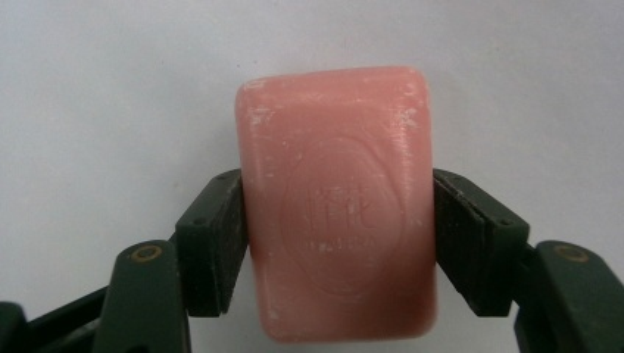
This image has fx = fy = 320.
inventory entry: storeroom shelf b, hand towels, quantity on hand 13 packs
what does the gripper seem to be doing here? gripping a bar of soap
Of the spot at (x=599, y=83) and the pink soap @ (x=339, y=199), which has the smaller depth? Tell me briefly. Closer: the pink soap @ (x=339, y=199)
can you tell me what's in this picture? a dark two-fingered gripper is holding a pink bar of soap over a plain whitish surface.
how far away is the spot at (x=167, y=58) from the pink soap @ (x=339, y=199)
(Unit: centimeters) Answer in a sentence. I'd say 8.0 centimeters.
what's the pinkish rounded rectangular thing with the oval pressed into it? it's a bar of soap.
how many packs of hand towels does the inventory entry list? the entry lists 13 packs of hand towels.
